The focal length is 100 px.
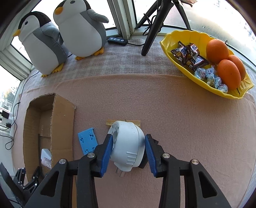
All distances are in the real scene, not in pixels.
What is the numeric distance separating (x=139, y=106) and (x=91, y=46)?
0.215 metres

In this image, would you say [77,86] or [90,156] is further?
[77,86]

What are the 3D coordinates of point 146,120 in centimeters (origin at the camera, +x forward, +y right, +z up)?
(17.2, 3.2, -1.6)

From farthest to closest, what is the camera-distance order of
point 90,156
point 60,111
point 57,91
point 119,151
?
point 57,91
point 60,111
point 119,151
point 90,156

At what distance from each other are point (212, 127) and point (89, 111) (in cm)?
25.8

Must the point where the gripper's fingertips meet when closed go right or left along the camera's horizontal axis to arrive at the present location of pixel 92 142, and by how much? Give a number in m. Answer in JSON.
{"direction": "left", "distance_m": 0.068}

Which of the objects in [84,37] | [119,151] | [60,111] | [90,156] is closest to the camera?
[90,156]

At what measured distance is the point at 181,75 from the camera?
7.45 inches

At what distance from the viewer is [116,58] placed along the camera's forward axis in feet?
0.764

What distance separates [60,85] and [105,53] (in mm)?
169

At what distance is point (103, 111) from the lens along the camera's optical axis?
192 mm

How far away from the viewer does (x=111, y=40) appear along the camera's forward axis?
0.252 m

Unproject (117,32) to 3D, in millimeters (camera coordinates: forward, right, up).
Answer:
(254, -36, 268)

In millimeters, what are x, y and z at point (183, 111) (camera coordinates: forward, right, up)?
(165, 102, 0)

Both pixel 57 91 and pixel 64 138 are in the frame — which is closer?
pixel 64 138

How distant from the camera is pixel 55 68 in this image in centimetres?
27.0

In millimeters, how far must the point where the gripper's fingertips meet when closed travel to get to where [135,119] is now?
54

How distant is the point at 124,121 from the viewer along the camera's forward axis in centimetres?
17.9

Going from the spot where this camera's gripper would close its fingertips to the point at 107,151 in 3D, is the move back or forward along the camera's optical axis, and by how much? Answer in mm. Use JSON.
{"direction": "back", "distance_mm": 40}

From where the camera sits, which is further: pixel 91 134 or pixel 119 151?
pixel 91 134

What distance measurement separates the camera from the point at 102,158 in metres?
0.075

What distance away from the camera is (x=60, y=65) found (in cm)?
27.4

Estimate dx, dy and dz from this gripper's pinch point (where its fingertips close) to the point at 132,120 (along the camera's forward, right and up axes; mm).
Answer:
(48, 5, 20)

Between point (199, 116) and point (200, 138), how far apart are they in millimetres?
43

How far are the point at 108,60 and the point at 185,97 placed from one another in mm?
211

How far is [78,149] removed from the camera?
0.177 metres

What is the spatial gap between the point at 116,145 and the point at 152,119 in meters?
0.087
